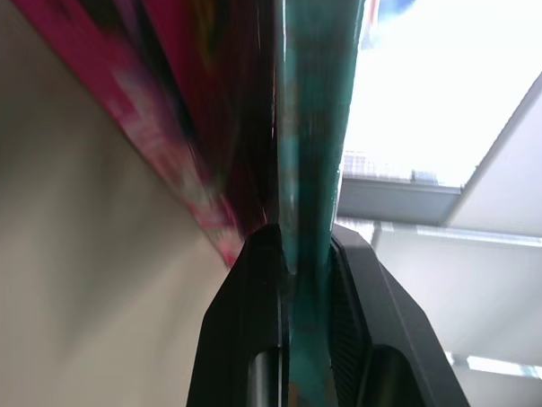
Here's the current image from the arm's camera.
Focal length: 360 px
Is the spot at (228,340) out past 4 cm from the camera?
Yes

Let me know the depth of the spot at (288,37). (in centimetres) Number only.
5.9

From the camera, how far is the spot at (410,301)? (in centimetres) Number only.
6.7

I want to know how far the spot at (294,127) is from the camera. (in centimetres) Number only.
6.4

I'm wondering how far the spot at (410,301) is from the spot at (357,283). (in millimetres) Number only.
10

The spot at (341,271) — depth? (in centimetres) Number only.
7.2

